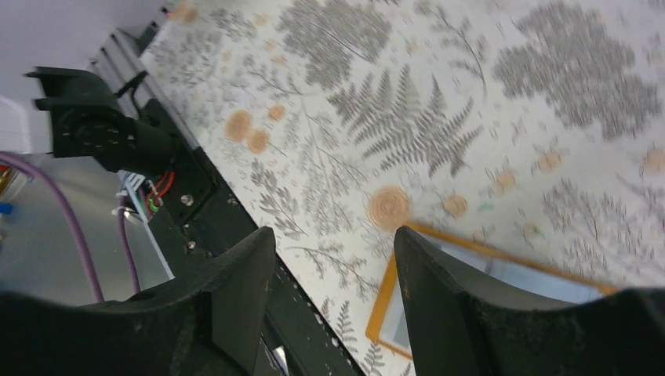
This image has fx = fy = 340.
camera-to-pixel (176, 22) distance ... 20.1 in.
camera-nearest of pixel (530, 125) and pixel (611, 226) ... Pixel (611, 226).
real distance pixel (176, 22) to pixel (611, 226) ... 23.1 in.
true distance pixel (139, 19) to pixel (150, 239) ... 16.0 in.
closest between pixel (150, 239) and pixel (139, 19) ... Pixel (150, 239).
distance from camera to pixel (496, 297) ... 2.8 in.
